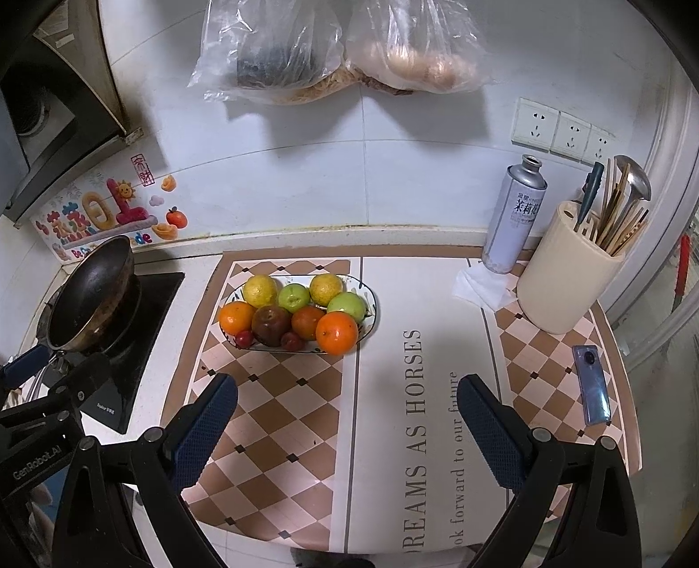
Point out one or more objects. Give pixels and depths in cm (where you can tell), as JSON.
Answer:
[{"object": "spray can", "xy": [514, 215], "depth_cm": 41.6}, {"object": "phone", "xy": [591, 383]}, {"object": "dark red apple", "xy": [271, 325], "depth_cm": 40.6}, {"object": "cream utensil holder", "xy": [565, 272], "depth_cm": 33.7}, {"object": "oval patterned plate", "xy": [370, 295], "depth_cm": 47.3}, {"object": "tissue", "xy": [481, 286], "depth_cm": 48.7}]

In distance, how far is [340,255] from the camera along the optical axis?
1.921 feet

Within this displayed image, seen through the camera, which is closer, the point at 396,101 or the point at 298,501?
the point at 298,501

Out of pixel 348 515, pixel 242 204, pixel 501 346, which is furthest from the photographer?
pixel 242 204

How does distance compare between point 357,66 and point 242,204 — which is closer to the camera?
point 357,66

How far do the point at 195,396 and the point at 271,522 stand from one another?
24.8 cm

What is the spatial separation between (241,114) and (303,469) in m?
0.571

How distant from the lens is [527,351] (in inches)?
15.78

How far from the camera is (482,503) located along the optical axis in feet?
0.836

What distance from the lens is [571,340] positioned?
1.310 feet

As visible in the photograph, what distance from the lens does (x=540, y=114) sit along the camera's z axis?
325 mm

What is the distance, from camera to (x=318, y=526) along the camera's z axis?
0.846 feet

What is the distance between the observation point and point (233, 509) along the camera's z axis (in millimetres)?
269

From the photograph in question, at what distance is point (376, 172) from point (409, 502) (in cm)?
53.6

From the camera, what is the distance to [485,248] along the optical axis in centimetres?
52.8

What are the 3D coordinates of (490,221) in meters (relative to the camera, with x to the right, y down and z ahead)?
(0.308, -0.141, 0.536)

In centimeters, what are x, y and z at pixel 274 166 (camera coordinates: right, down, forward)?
(-13.9, -22.1, 47.0)

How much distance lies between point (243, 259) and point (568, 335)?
0.725 m
